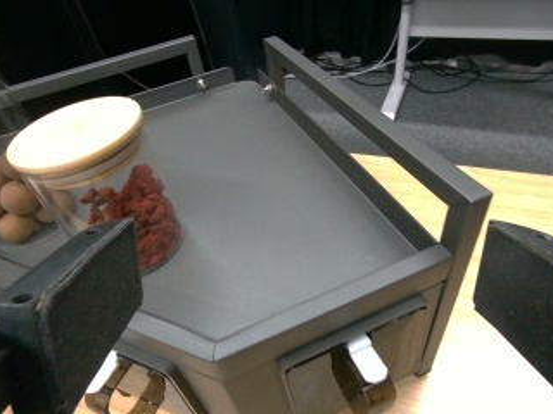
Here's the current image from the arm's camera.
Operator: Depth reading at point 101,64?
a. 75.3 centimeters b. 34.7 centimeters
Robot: b
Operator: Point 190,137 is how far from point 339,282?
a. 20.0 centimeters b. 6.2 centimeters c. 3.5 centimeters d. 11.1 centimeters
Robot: a
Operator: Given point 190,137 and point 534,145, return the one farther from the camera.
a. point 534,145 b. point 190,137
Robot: a
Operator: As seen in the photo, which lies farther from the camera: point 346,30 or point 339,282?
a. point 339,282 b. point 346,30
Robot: b
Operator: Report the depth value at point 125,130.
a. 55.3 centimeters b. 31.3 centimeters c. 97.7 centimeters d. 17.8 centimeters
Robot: d
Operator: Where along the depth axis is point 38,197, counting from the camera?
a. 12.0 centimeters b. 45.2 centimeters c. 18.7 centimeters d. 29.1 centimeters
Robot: c
